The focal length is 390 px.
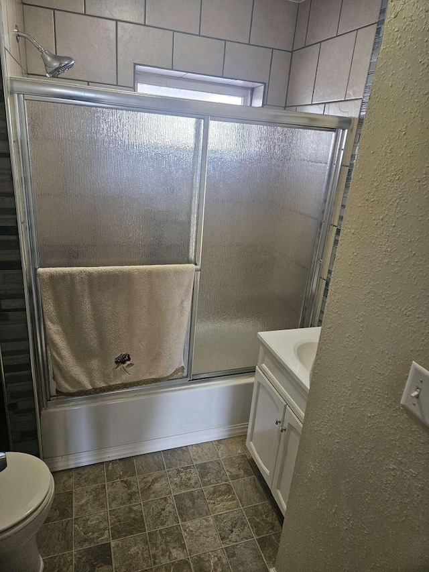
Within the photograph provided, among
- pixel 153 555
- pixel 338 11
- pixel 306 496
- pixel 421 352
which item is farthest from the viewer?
pixel 338 11

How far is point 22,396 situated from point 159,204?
3.23 feet

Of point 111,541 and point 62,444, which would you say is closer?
point 111,541

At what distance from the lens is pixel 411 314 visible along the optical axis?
2.31ft

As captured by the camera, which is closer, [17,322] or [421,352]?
[421,352]

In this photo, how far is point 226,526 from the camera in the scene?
1.62 meters

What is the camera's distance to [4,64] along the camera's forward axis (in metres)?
1.22

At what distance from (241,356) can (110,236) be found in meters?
0.92

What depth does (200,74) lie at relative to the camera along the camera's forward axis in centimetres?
210

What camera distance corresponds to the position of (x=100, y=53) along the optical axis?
6.29 ft

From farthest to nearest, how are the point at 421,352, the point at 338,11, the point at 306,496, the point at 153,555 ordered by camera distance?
the point at 338,11 → the point at 153,555 → the point at 306,496 → the point at 421,352

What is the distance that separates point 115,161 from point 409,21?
3.52ft

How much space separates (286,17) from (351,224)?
1.83 meters

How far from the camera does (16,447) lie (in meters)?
1.70

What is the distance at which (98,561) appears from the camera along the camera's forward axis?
1.44 m

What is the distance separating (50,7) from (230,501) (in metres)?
2.40

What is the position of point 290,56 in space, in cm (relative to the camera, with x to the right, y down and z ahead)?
(43, -130, 218)

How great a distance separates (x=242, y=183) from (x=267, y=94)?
34.5 inches

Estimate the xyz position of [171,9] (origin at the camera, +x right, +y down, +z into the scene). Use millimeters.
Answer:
(-216, -1382, 1928)

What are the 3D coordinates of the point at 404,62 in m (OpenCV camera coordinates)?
(0.34, -0.40, 0.69)

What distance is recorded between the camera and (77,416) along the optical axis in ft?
5.76

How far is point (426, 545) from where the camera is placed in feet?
2.31

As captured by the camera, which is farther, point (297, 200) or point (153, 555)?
point (297, 200)
